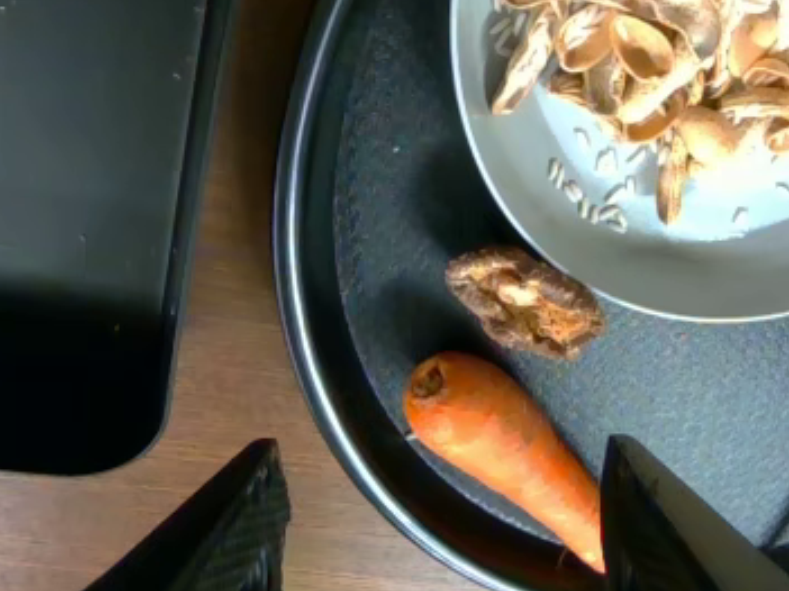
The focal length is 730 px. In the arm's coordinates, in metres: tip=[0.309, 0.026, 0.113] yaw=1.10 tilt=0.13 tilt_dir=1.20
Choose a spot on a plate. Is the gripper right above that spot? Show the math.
Plate: pixel (785, 241)
Where the gripper would land: (391, 151)
Offset right in the image ~ 0.124 m
Offset up in the image ~ -0.034 m
Image right, in the arm's axes = (cos(yaw), sin(yaw)) = (cos(1.10), sin(1.10)) = (0.454, 0.891)
Image up, in the arm's axes = (-sin(yaw), cos(yaw)) = (-0.891, 0.454)
Move = offset right * image right + offset up * image up = 0.124 * (0.454, 0.891) + (-0.034) * (-0.891, 0.454) = (0.087, 0.095) m
Target = tip + move = (0.309, 0.026) + (0.087, 0.095) = (0.396, 0.121) m
Distance to move = sqrt(0.087**2 + 0.095**2) = 0.129 m
Lined up (within 0.02 m)? 0.129 >= 0.02, so no
